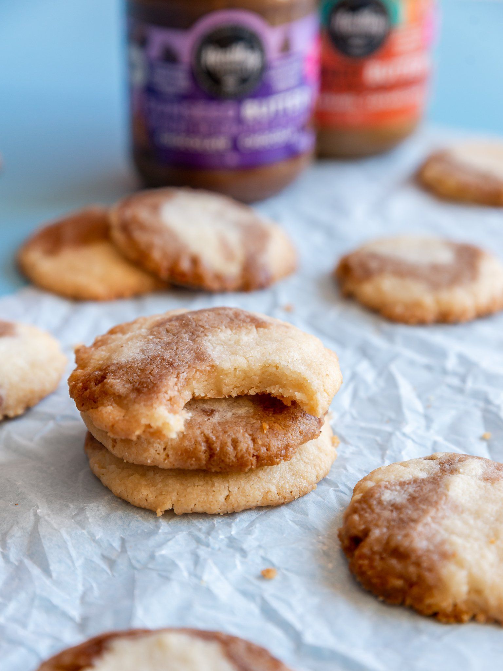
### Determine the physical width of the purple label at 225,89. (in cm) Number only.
7.0

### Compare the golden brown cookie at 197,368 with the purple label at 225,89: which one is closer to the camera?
golden brown cookie

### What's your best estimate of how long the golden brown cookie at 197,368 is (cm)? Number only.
7.4

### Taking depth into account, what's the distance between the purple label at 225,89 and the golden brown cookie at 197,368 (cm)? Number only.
15.6

